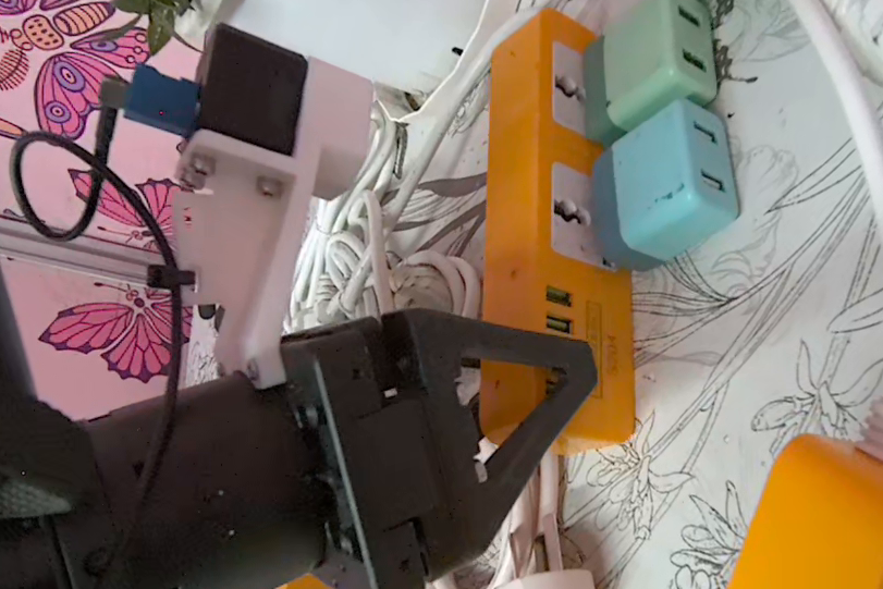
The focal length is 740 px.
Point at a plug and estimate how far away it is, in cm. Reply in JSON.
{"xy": [650, 59], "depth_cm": 26.1}
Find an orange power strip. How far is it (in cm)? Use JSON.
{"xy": [549, 286], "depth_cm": 25.3}
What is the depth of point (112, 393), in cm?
89.1
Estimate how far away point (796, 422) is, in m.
0.22
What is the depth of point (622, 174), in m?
0.26
